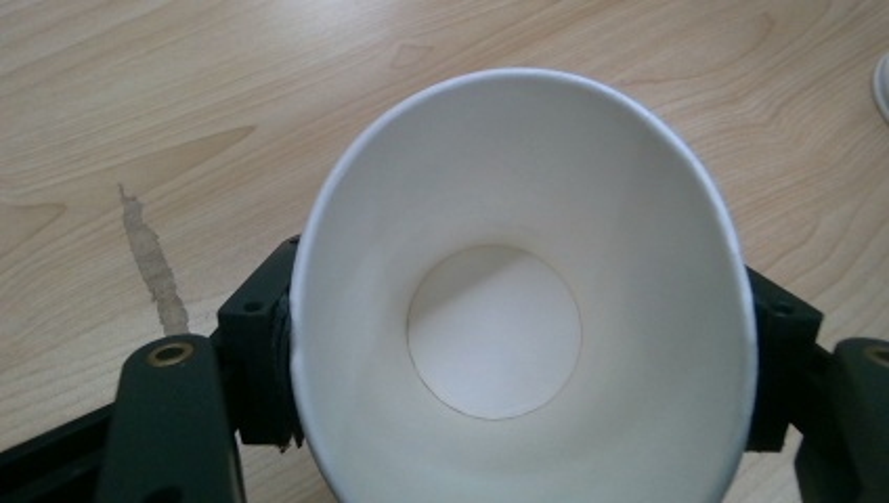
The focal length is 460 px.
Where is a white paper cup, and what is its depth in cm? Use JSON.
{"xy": [518, 304], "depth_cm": 13.5}
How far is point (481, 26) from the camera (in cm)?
20.9
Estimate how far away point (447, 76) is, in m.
0.198
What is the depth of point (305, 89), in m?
0.188
